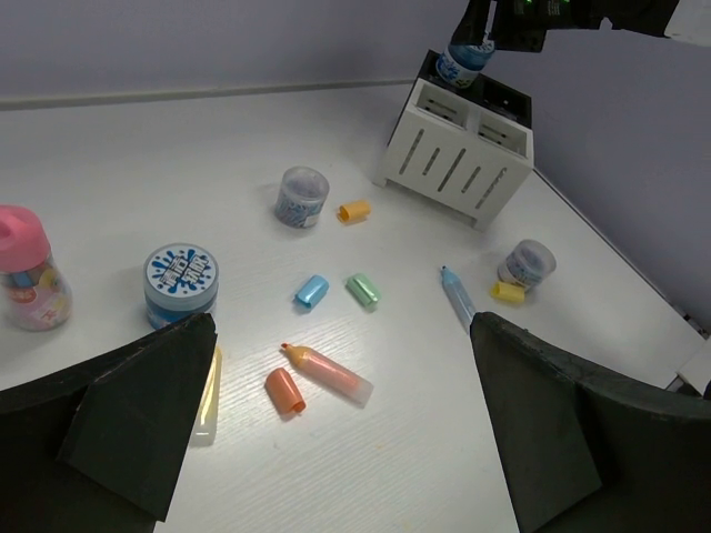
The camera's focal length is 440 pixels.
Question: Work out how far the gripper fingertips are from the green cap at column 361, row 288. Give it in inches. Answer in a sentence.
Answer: I'd put it at 14.1 inches.

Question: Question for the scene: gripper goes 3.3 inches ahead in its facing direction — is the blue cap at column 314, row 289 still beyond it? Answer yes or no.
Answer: Yes.

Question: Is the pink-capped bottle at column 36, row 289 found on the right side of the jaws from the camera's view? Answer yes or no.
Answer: No.

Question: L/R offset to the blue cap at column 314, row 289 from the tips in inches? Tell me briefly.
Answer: Best guess: 1.6 inches left.

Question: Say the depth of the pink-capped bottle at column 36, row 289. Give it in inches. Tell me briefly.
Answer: 13.1 inches or so.

